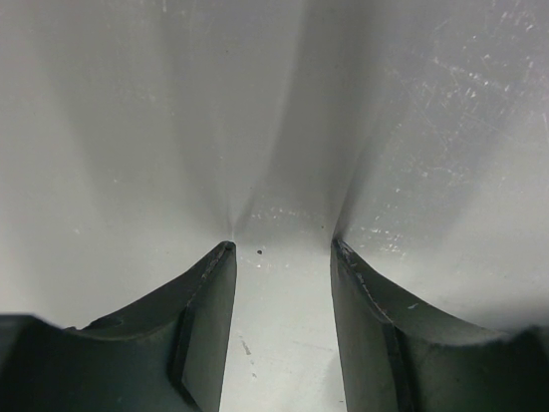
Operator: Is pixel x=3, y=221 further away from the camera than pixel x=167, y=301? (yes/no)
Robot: Yes
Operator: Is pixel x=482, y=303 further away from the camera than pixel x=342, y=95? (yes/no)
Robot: Yes
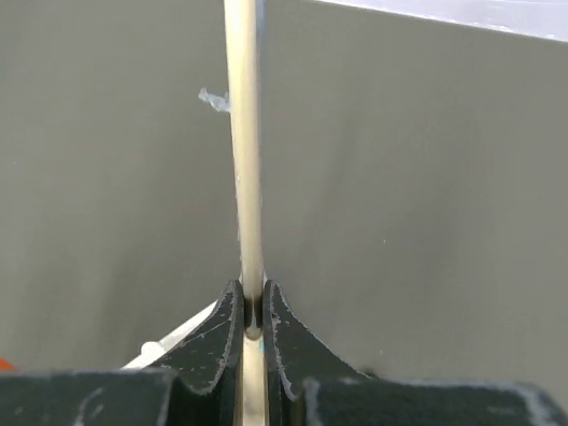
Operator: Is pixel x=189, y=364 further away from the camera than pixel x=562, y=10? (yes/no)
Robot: No
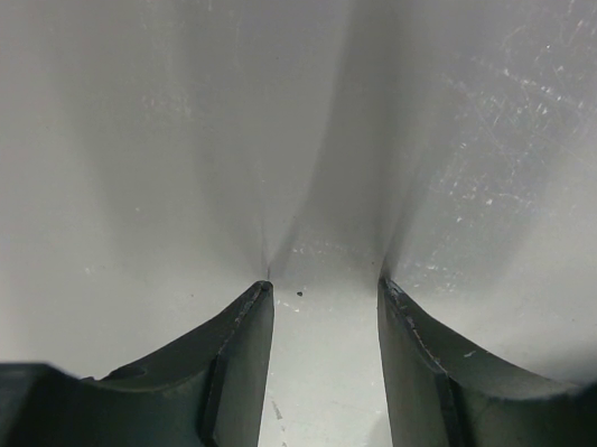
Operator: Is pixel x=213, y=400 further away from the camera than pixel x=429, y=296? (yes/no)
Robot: No
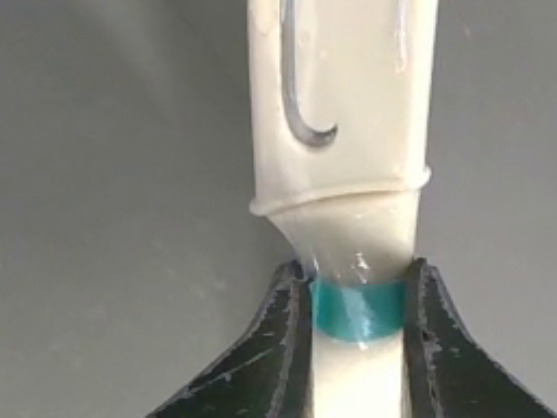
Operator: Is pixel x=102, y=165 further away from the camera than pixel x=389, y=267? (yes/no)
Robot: Yes
